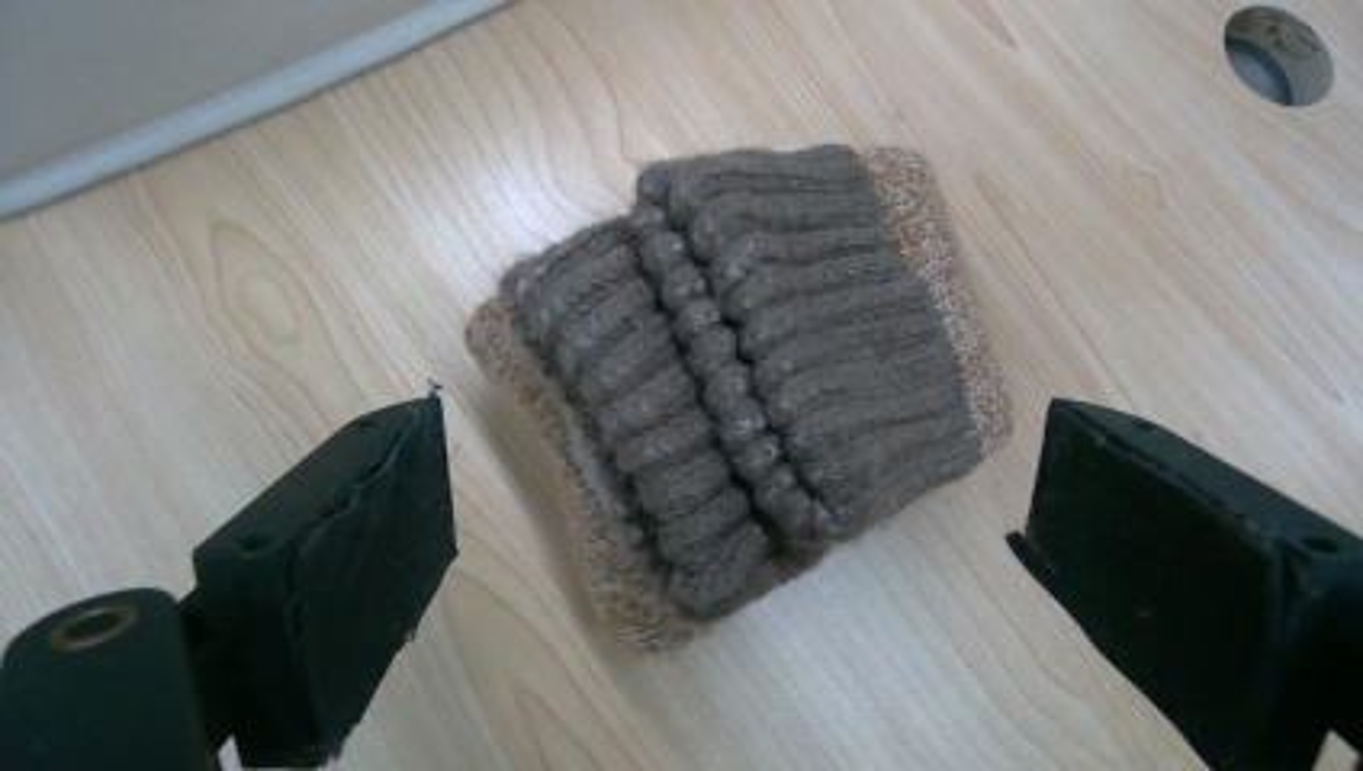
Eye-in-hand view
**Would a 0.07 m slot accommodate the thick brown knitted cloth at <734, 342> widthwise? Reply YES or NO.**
NO

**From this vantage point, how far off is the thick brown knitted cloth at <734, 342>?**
5.4 in

